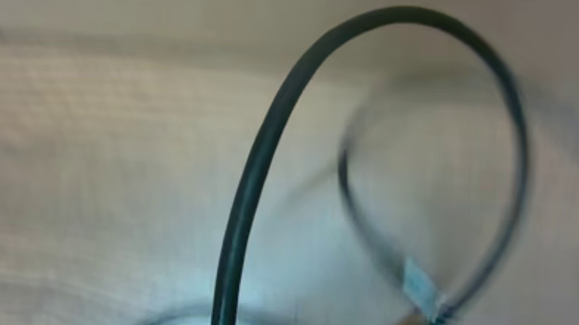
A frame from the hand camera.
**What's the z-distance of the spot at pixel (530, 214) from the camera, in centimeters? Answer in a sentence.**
Measured from the camera, the spot at pixel (530, 214) is 27.5 centimeters away.

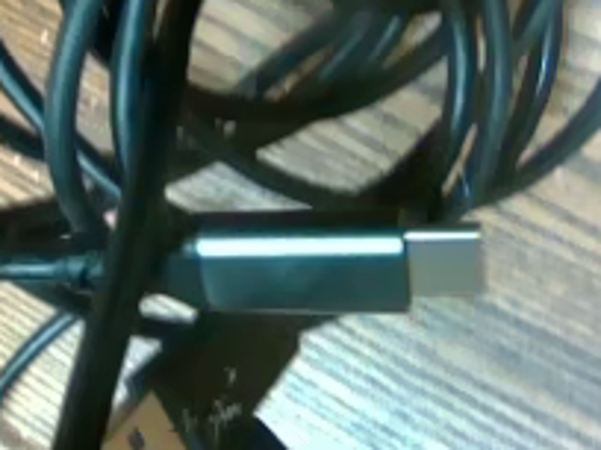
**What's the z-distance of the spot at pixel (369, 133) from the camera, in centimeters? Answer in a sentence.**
Measured from the camera, the spot at pixel (369, 133) is 20.6 centimeters away.

